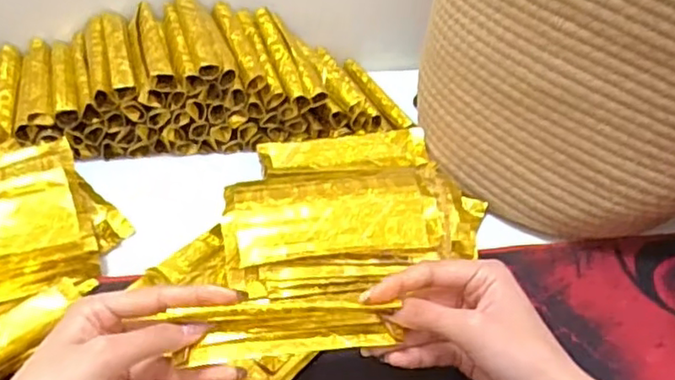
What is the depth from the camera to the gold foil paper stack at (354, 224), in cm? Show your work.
Opposite edges: (223, 238), (485, 214)
Real size parallel to the image plane ≈ 19.1 cm
Apparent size = √((485 − 223)² + (238 − 214)²) = 263 px
Focal length ≈ 630 px
Depth = focal length × real size / apparent size = 630 × 19.1 / 263 = 45.8 cm
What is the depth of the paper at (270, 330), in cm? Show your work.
Opposite edges: (176, 321), (399, 302)
Real size parallel to the image plane ≈ 12.8 cm
Apparent size = √((399 − 176)² + (321 − 302)²) = 224 px
Depth = focal length × real size / apparent size = 630 × 12.8 / 224 = 36.0 cm
